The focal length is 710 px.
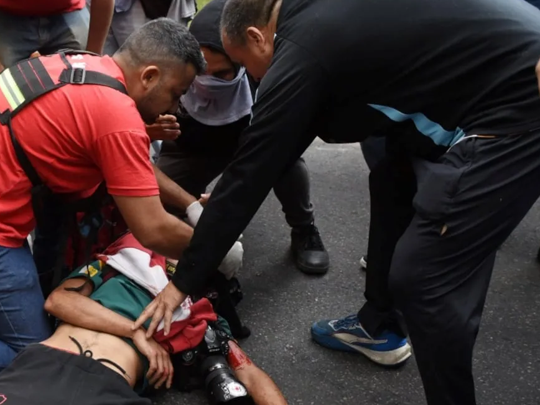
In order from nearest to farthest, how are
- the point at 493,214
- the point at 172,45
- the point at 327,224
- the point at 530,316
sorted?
the point at 493,214, the point at 172,45, the point at 530,316, the point at 327,224

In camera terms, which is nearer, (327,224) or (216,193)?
(216,193)

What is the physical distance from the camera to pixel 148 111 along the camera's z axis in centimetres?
236

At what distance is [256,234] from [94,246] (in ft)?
3.62

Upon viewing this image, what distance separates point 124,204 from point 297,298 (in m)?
1.05

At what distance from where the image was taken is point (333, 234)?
3.49 metres

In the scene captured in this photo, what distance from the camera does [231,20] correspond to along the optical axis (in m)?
2.13

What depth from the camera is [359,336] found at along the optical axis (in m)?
2.59

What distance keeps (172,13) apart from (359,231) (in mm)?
1455

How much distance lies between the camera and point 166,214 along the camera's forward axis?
86.9 inches

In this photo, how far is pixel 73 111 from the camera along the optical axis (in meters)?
2.15

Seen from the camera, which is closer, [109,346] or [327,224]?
[109,346]

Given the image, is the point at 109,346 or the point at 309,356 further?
the point at 309,356

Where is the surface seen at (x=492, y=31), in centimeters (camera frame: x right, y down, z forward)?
(56, -44, 188)

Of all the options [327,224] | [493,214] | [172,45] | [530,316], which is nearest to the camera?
[493,214]

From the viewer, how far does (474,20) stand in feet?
6.19

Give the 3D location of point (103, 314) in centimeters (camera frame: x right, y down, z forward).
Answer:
(-52, 35, 219)

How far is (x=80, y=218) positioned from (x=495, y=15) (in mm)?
1533

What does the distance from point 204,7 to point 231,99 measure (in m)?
0.41

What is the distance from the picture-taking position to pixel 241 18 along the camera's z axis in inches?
82.6

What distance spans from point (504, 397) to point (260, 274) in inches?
45.5

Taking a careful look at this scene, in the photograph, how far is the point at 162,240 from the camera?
7.25 feet

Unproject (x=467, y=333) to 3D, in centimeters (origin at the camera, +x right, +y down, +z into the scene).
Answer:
(52, 34, 191)
